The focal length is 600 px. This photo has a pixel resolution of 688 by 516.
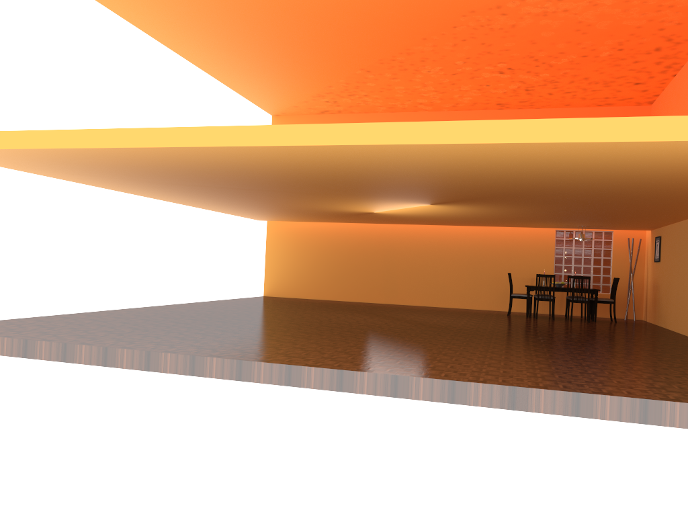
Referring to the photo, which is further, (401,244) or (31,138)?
(401,244)

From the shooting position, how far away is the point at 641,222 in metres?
9.61

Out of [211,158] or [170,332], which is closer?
[211,158]

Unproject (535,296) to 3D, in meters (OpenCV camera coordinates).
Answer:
(3.48, 0.70, 10.86)

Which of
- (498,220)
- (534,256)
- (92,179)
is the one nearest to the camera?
(92,179)

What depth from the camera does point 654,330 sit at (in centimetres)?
939

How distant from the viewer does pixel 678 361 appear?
5.84 meters

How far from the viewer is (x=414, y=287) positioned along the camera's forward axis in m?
12.8

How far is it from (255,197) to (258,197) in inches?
1.8

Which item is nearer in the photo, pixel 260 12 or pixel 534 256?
pixel 260 12

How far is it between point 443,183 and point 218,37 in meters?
4.83

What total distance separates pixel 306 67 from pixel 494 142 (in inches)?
267

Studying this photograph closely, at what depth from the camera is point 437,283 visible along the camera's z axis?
1270 centimetres

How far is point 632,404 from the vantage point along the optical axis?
3969 mm

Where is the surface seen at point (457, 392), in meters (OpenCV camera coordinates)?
(0.81, 0.97, 4.29)

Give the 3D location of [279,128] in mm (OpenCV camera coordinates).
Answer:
(-513, -1023, 4715)

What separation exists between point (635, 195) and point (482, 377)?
136 inches

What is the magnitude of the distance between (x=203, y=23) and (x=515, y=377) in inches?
268

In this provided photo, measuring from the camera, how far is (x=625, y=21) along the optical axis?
310 inches

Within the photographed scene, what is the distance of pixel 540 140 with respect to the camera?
13.7 feet

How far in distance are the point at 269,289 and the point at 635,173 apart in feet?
31.6

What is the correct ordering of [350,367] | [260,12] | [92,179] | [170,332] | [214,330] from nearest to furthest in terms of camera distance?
[350,367], [170,332], [214,330], [92,179], [260,12]

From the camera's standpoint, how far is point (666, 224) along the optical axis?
988 cm
